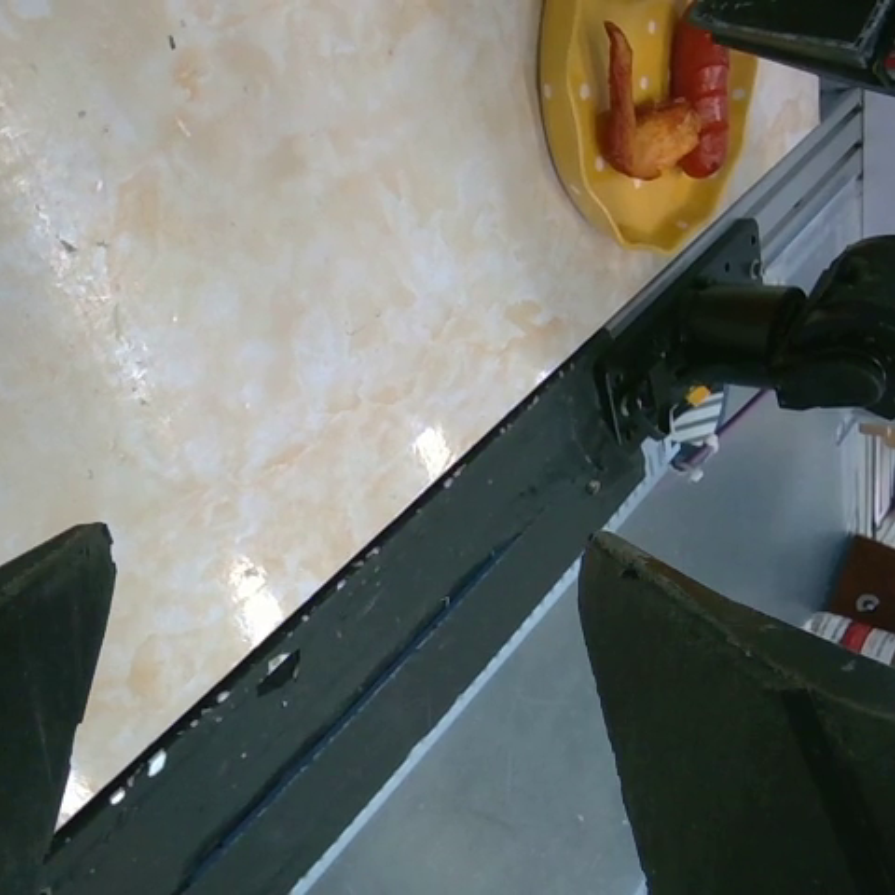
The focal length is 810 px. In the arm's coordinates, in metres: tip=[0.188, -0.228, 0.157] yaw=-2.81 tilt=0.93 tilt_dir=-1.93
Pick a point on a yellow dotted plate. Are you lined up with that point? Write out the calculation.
Yellow dotted plate: pixel (571, 75)
Going straight down, the gripper lands at: (39, 438)
Offset right in the picture ≈ 0.260 m
Offset up in the picture ≈ 0.149 m
Picture right, in the arm's axes = (cos(yaw), sin(yaw)) = (cos(-2.81), sin(-2.81)) = (-0.946, -0.326)
Picture up, in the arm's axes = (-sin(yaw), cos(yaw)) = (0.326, -0.946)
Move = offset right · picture right + offset up · picture up = 0.260 · (-0.946, -0.326) + 0.149 · (0.326, -0.946) = (-0.197, -0.226) m
New position = tip + move = (0.188, -0.228) + (-0.197, -0.226) = (-0.009, -0.454) m
Length of the move = √((-0.197)² + (-0.226)²) = 0.300 m
Lined up (within 0.02 m)? 0.300 ≥ 0.02, so no
